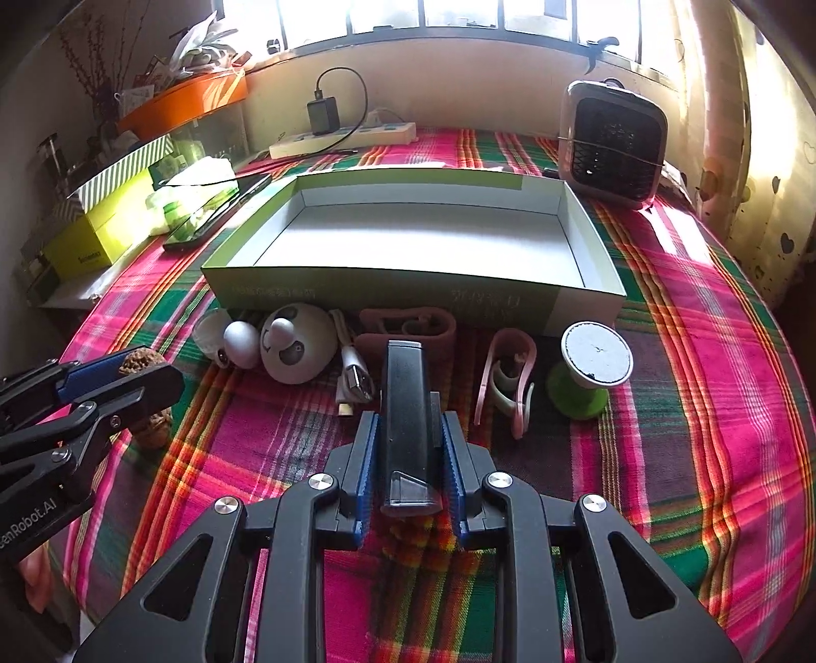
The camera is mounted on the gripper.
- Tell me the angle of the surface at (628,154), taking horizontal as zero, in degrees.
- 86°
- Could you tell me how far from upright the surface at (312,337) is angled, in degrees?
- 63°
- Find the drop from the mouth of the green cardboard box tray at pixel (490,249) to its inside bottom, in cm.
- 3 centimetres
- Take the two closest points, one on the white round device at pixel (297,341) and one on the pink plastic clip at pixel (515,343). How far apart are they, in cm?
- 7 centimetres
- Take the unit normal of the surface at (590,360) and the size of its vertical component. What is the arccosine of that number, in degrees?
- 1°
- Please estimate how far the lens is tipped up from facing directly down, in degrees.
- 42°
